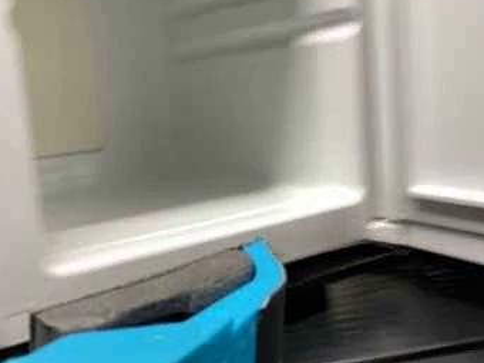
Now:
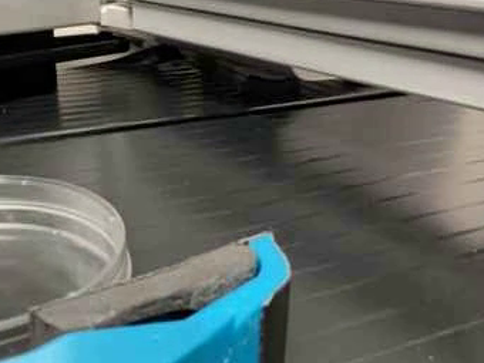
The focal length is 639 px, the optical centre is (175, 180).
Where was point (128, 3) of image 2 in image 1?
[398, 222]
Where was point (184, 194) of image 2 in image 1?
out of view
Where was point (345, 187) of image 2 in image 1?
out of view
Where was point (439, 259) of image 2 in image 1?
out of view
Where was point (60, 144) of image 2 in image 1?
out of view
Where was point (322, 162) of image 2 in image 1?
out of view
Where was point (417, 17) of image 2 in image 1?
out of view
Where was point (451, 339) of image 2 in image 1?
out of view
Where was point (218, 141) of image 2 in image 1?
out of view
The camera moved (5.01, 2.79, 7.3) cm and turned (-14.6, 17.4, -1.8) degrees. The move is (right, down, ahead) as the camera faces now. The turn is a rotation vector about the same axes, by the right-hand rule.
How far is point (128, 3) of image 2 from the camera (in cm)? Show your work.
Same point in image 1: (398, 222)
Lens distortion: small
Corrected for the turn = (398, 222) rotated by (14.6, -17.4, 1.8) degrees = (197, 62)
Disparity in x = 197 - 128 = 69 px
Pixels from centre = 197 - 175 = 22 px
Depth = (focal length · move right - pixels from centre · move ahead) / disparity = (639 · 5.01 - 22 · 7.3) / 69 = (3201.39 - 160.6) / 69 = 3040.79 / 69 = 44.1 cm
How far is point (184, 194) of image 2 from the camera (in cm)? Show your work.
Same point in image 1: out of view, so can't triangulate
Estimated depth ≈ 27.2 cm
